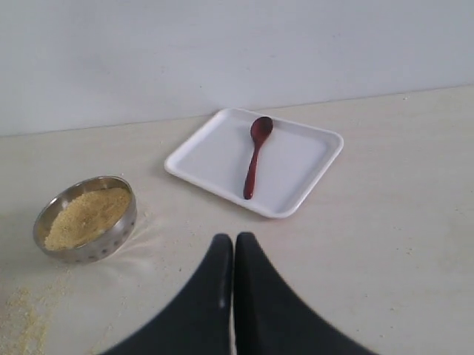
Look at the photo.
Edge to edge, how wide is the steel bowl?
The estimated width of the steel bowl is 13.6 centimetres.
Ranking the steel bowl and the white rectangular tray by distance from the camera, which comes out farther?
Between the steel bowl and the white rectangular tray, the object deeper in the scene is the white rectangular tray.
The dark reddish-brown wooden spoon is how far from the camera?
In camera coordinates, the dark reddish-brown wooden spoon has a depth of 64.5 centimetres.
